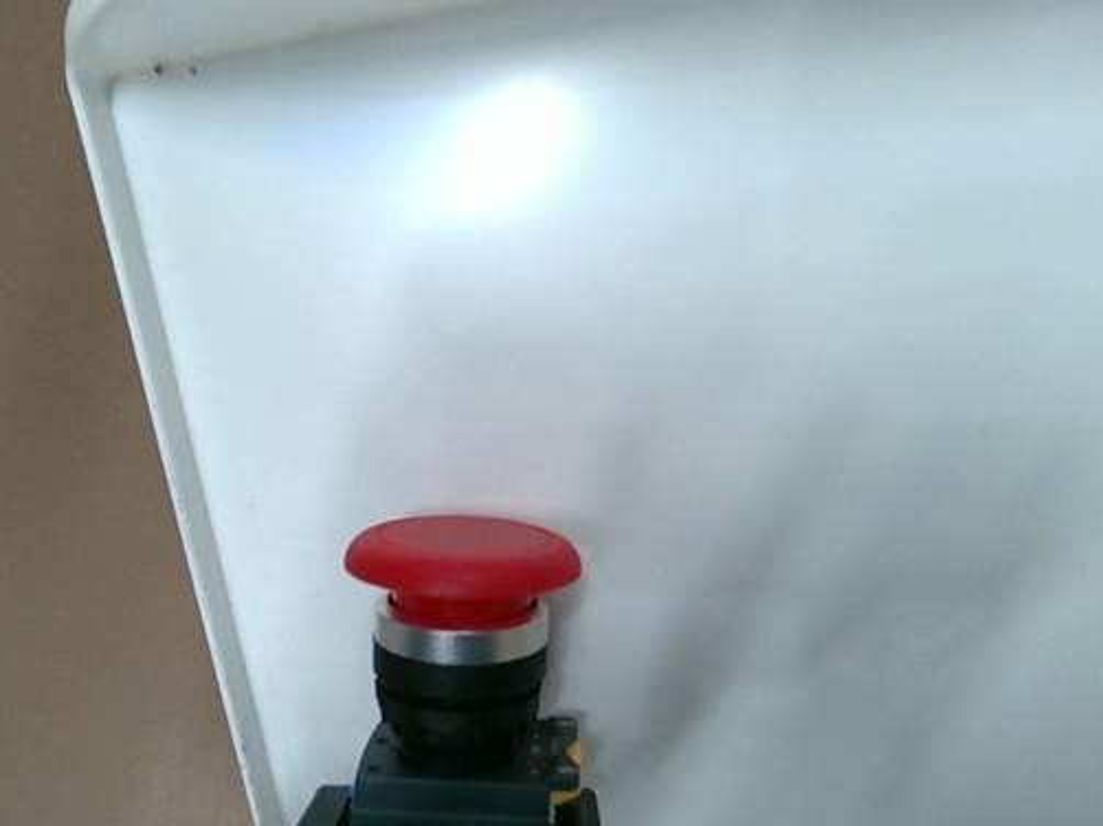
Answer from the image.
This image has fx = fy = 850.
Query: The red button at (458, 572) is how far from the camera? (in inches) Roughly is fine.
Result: 5 inches
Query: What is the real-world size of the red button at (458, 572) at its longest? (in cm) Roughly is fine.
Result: 4 centimeters
